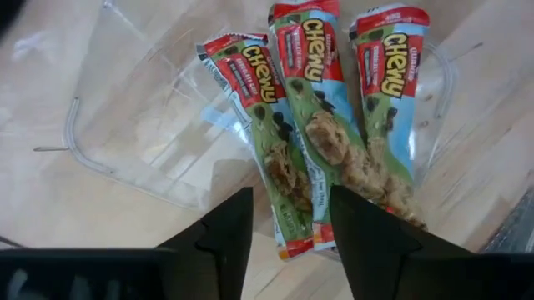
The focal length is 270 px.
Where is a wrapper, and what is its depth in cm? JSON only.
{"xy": [234, 55], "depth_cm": 14.0}
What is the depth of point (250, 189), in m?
0.103
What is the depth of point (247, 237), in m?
0.091
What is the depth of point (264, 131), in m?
0.138
